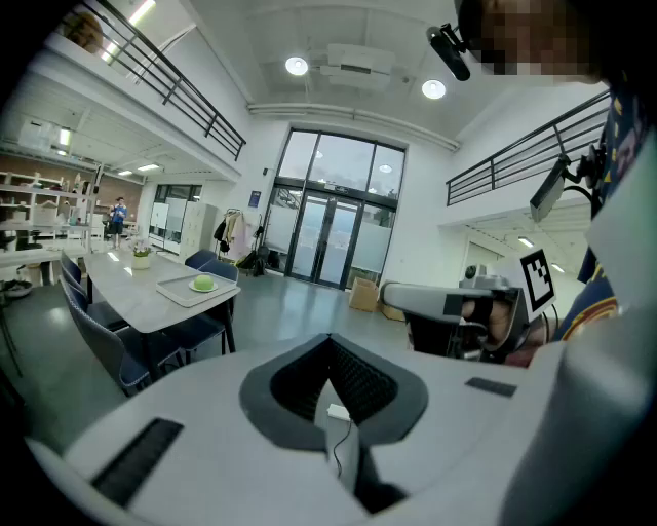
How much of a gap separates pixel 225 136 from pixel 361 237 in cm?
458.9

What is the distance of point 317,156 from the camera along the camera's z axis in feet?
12.793

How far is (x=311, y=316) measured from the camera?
245.2 cm

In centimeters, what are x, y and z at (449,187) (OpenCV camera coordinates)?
(322.5, -197.3, 328.2)

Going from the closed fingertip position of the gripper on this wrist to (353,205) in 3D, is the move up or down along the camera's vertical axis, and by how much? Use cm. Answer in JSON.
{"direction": "up", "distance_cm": 152.9}

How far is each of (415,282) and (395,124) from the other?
4.140 m

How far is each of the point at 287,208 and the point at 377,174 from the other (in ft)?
8.532

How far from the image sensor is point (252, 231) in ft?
12.318

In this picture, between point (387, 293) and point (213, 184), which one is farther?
point (213, 184)

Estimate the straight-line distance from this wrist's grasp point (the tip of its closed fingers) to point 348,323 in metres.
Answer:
2.588

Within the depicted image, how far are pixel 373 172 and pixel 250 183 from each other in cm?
337.9

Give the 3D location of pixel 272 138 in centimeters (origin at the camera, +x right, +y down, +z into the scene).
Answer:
(-157.4, -358.6, 368.9)

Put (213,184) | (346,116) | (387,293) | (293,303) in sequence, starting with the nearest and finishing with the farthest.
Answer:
(387,293) → (293,303) → (346,116) → (213,184)

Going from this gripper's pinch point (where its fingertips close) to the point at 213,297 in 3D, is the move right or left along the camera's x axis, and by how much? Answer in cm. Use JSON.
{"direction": "left", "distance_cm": 56.1}

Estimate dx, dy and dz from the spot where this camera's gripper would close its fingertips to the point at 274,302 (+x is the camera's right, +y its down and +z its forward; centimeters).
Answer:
(-93.5, 66.5, 253.0)

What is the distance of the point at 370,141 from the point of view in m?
3.720

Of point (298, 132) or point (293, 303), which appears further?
point (298, 132)

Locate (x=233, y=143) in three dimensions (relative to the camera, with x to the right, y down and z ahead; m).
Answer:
(-2.643, -3.363, 3.397)

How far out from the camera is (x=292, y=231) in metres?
4.086

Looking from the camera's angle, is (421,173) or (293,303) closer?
(293,303)

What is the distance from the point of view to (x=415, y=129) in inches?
119.85

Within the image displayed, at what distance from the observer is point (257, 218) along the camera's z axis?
3.738m

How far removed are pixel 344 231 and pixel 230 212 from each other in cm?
301.2

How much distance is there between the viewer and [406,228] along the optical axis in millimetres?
3607

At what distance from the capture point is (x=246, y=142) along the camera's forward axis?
3751 millimetres

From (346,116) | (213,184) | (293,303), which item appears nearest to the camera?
(293,303)

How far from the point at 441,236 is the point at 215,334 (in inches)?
186.12
